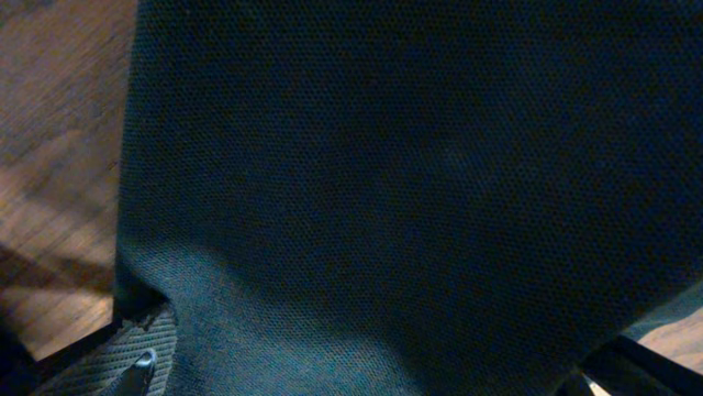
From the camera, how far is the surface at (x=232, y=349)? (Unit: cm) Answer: 9.8 centimetres
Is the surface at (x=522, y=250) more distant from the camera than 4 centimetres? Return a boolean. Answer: True
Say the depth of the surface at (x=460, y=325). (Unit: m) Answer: 0.081 metres
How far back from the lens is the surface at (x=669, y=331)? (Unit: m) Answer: 0.120 metres
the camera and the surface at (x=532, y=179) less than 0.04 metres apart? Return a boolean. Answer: False
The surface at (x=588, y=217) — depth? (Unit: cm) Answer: 6.8 centimetres
